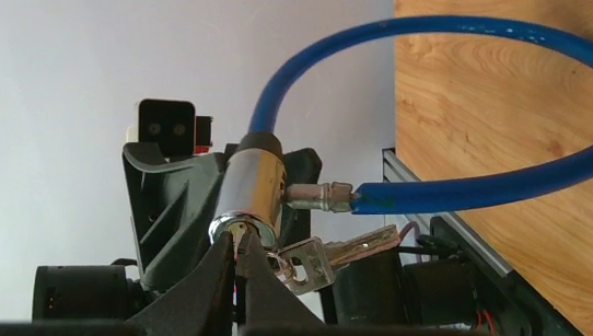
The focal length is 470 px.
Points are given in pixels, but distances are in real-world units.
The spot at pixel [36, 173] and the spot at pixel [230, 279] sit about 0.69m from each other.
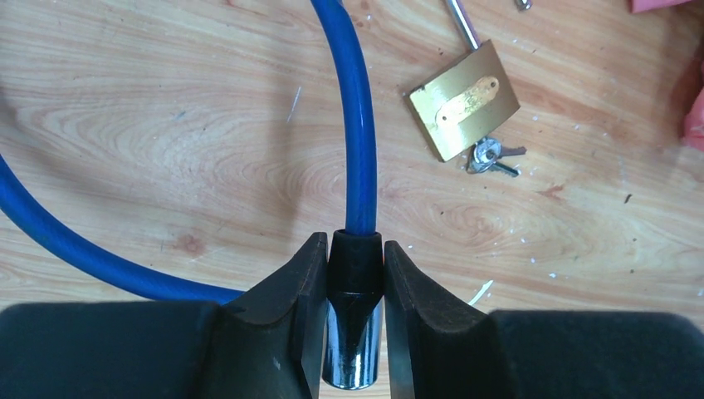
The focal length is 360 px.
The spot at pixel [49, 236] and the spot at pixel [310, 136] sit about 0.13m from each other.
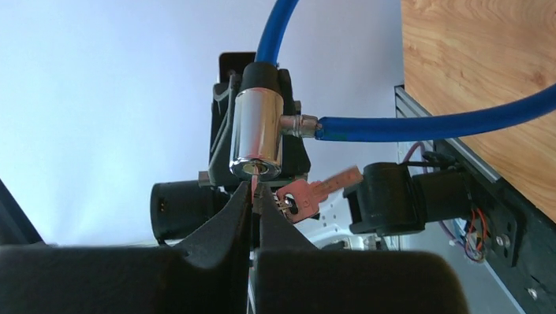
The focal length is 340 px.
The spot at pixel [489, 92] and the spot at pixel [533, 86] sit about 0.07m from each other.
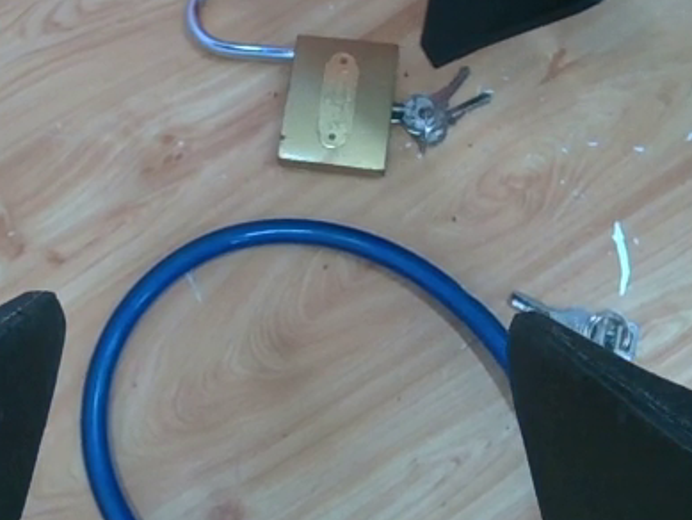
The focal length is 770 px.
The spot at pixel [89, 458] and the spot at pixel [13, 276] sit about 0.09m from each other.
